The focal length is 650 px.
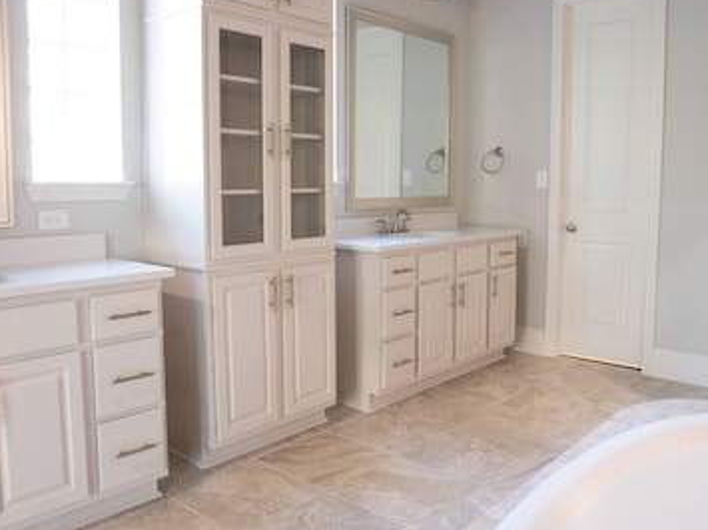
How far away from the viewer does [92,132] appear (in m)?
2.69

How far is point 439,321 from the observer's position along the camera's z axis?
362 cm

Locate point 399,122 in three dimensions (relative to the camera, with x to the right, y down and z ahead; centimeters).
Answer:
(29, -89, 399)

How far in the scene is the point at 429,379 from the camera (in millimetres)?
3727

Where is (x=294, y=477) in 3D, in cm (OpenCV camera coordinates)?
(-24, 85, 266)

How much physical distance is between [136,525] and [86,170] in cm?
138

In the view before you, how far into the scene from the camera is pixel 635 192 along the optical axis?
390 centimetres

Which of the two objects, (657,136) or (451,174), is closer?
(657,136)

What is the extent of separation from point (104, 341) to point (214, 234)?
598mm

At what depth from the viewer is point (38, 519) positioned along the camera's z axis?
7.05 feet

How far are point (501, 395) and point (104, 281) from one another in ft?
7.40

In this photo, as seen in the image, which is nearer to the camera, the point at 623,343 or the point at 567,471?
the point at 567,471

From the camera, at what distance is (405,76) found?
4.01 meters

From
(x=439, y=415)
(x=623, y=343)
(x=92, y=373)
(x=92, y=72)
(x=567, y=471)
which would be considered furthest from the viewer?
(x=623, y=343)

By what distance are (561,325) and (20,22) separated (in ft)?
11.4

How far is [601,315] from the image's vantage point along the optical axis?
13.5 ft

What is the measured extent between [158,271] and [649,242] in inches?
114

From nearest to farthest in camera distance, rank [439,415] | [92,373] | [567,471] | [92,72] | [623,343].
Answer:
[567,471]
[92,373]
[92,72]
[439,415]
[623,343]

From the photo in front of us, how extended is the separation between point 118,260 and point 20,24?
3.14ft

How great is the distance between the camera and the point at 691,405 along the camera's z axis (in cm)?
200

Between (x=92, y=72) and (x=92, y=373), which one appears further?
(x=92, y=72)

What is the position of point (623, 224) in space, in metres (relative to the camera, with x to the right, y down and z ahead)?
(1.67, -0.26, 3.97)

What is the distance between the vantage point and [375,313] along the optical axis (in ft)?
10.8
